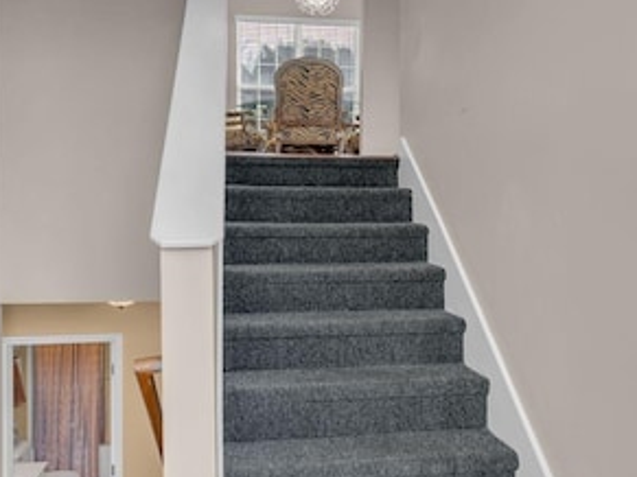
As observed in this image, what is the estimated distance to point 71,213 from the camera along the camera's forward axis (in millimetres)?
3326

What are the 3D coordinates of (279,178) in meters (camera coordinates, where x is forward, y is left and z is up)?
(3.49, 0.19, 0.29)

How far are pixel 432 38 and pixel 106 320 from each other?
2.55 metres

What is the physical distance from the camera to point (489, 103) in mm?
2442

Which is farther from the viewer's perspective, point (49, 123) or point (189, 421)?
point (49, 123)

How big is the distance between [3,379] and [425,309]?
2.05 m

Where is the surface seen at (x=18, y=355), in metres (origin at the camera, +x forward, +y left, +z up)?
(6.94, 2.84, -1.11)

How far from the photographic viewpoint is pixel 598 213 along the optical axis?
175 centimetres

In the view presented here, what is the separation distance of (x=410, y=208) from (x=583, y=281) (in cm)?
154

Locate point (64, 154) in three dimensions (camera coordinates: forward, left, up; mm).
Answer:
(3311, 1158, 387)

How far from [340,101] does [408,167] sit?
2514mm

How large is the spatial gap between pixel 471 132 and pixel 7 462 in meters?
2.73

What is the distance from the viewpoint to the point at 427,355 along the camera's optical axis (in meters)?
2.65

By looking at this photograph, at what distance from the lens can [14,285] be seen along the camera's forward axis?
3.33 m

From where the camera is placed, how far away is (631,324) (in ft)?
5.29

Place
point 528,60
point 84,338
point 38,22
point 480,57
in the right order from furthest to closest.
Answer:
point 84,338, point 38,22, point 480,57, point 528,60

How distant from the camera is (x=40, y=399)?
709 cm

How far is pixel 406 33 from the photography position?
3405mm

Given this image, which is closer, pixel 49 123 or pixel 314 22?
pixel 49 123

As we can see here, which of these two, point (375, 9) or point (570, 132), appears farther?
point (375, 9)

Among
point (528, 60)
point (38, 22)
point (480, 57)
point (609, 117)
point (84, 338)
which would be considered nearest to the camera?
point (609, 117)

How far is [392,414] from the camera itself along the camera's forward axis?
2387 mm

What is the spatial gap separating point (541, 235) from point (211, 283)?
3.18ft
